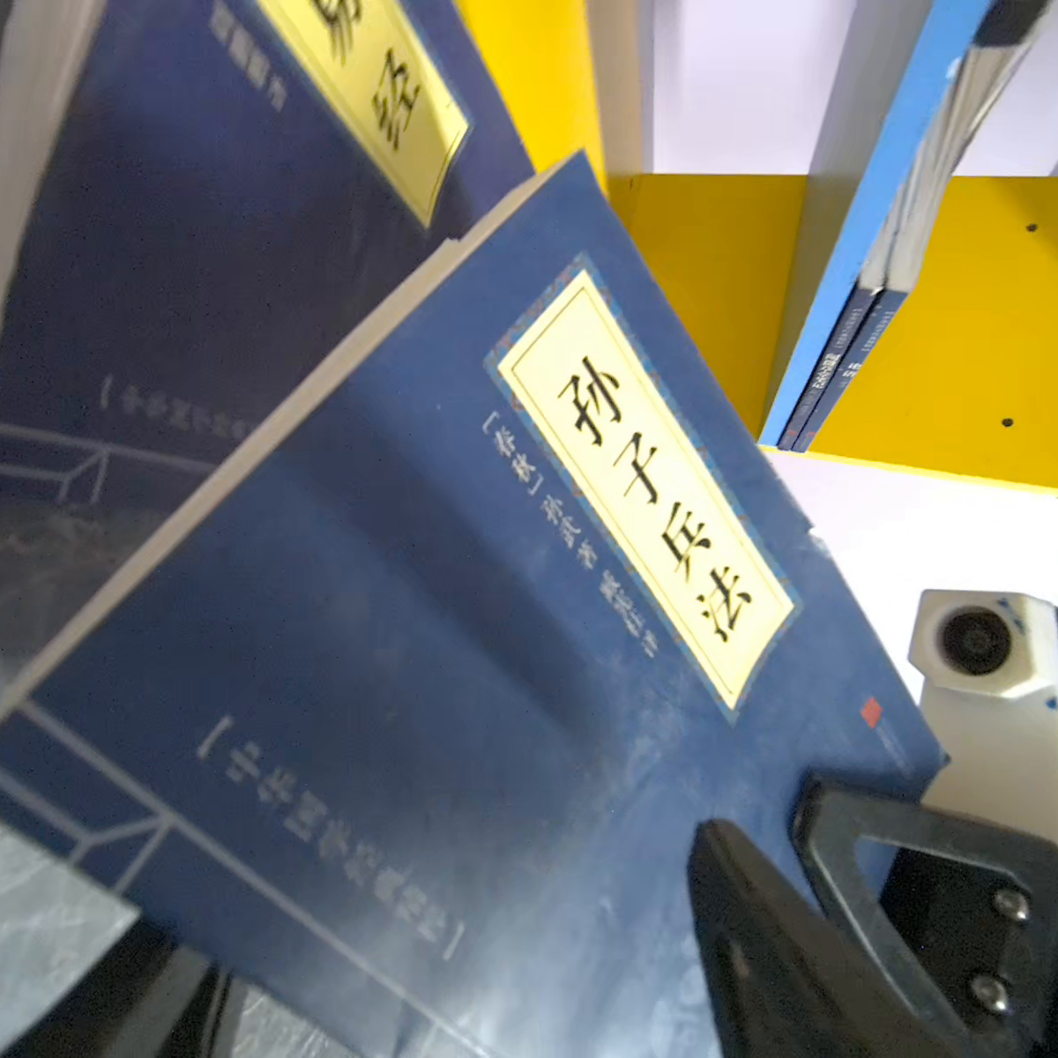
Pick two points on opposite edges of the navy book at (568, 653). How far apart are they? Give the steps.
True span: about 13.3 cm
Edge pixels: (253, 980), (761, 454)
Span in pixels = sqrt((761 - 253)^2 + (980 - 454)^2) = 731 px
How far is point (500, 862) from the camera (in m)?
0.10
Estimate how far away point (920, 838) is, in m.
0.15
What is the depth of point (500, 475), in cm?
9.8
